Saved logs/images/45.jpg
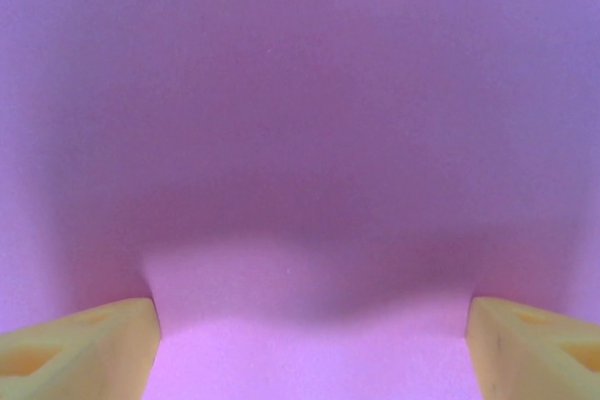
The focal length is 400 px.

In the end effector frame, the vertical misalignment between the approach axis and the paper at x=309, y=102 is 50 millimetres up.
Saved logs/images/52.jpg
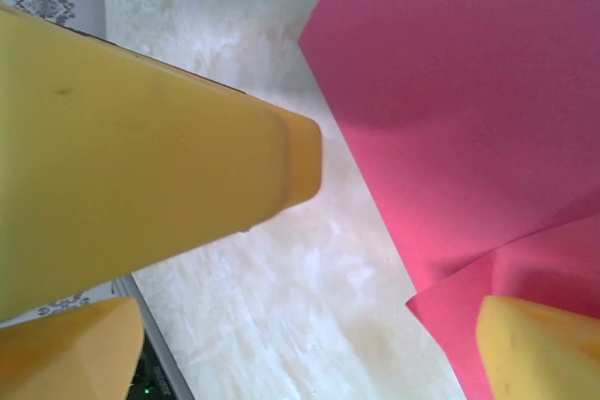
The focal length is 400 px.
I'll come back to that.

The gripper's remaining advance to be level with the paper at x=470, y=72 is 34 millimetres.
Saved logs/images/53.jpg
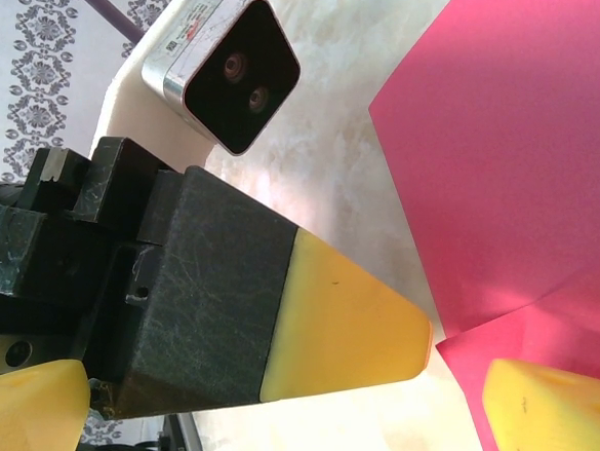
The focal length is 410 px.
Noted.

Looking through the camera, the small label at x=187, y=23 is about 113 millimetres away.
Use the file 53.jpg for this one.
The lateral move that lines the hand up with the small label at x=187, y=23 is 29 millimetres left.
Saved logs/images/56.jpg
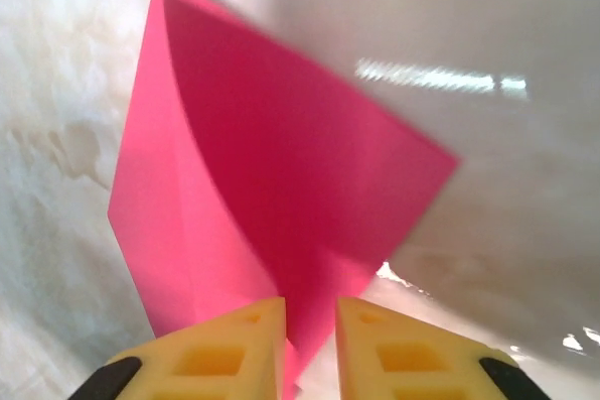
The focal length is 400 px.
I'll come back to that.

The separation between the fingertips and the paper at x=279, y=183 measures 36 millimetres.
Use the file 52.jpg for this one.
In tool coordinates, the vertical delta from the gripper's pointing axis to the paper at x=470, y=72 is 50 millimetres up.
